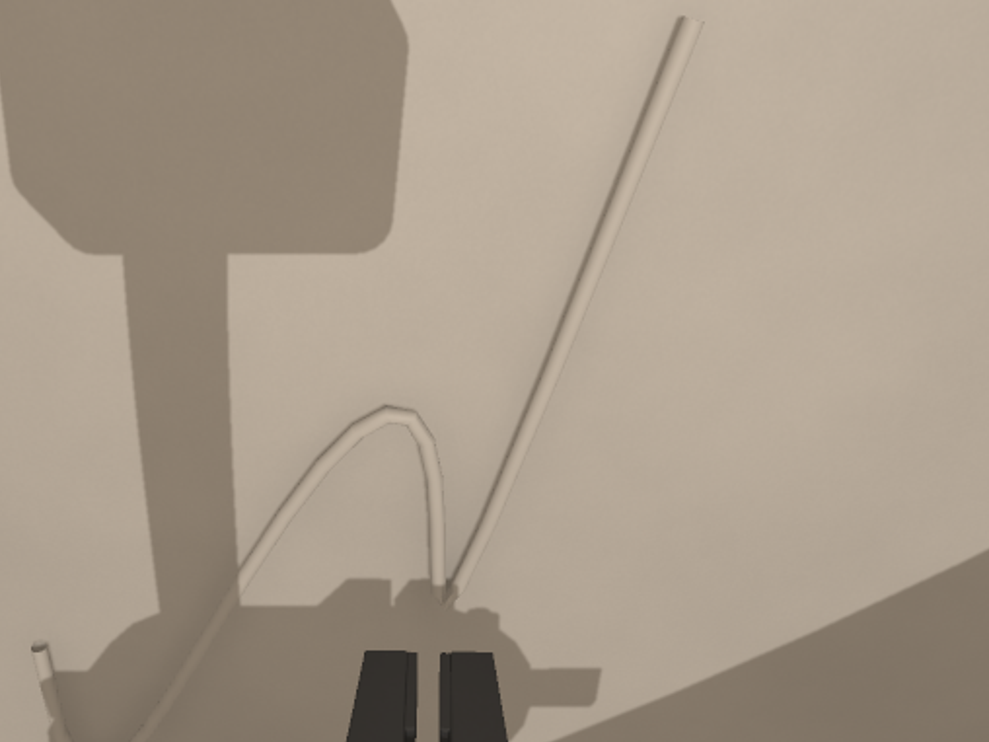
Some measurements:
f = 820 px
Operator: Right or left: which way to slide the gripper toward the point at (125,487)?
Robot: left
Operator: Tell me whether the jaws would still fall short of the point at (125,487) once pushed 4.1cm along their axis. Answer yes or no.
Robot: No
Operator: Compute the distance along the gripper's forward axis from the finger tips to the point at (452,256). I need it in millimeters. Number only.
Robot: 30
